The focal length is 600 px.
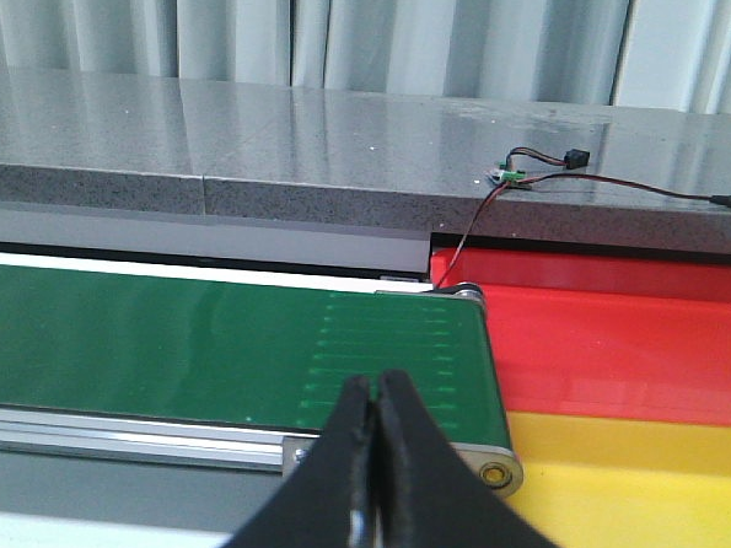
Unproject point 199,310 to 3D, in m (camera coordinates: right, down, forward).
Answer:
(-0.108, 0.024, 0.398)

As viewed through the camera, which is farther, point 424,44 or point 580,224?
point 424,44

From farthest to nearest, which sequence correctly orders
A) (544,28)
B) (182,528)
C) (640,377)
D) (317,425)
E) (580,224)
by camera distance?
1. (544,28)
2. (580,224)
3. (640,377)
4. (182,528)
5. (317,425)

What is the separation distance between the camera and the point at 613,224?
56.2cm

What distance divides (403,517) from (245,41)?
3.808ft

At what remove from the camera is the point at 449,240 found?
60.1 centimetres

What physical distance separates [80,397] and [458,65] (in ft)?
3.163

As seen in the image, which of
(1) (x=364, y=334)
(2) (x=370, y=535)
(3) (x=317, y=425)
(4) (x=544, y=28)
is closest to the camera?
(2) (x=370, y=535)

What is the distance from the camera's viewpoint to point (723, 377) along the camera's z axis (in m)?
0.474

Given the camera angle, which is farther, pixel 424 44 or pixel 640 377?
pixel 424 44

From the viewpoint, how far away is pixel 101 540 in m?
0.321

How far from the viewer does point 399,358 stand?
0.359 meters

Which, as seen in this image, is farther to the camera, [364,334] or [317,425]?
[364,334]

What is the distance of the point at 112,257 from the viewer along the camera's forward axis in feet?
2.072

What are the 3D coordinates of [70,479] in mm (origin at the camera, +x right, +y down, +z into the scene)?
(-169, 117, 354)

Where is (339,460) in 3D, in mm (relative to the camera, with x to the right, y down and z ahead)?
(-3, 25, 83)

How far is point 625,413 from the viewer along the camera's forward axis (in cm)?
37.9

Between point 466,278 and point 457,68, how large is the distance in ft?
2.085

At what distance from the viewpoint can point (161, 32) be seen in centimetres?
112.7

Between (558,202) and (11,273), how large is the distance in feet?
1.488

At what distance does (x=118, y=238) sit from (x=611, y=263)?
491 mm

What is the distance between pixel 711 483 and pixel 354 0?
954 millimetres

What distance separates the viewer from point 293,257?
0.623 m
